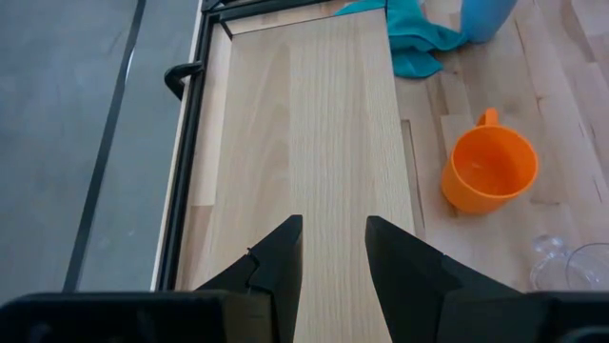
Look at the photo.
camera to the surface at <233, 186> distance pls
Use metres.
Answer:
0.327 metres.
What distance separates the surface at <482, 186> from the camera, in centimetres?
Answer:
40.0 centimetres.
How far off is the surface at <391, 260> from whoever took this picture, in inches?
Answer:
3.2 inches.
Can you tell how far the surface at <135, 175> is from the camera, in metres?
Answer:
1.606 metres.
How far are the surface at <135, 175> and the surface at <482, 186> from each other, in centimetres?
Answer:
165.2 centimetres.
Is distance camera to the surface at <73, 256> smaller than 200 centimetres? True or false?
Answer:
True.
